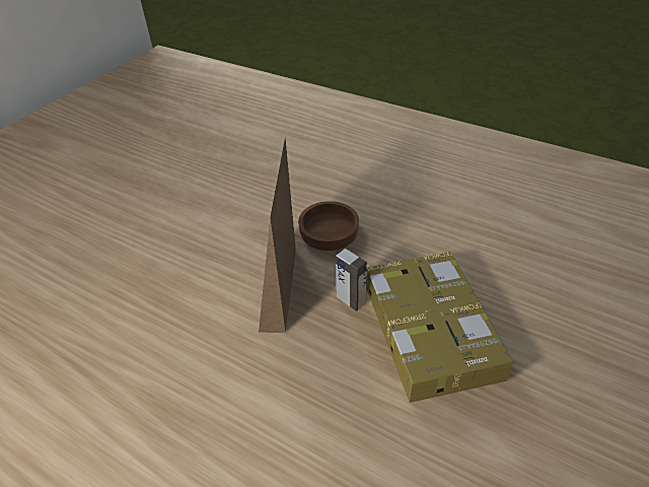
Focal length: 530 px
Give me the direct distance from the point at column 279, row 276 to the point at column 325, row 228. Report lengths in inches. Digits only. 5.5
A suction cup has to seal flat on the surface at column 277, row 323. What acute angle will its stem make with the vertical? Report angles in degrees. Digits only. 90
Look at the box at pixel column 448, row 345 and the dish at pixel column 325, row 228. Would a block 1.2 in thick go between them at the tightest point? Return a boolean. true
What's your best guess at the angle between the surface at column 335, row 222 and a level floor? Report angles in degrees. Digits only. 0
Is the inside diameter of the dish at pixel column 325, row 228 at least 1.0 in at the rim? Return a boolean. true
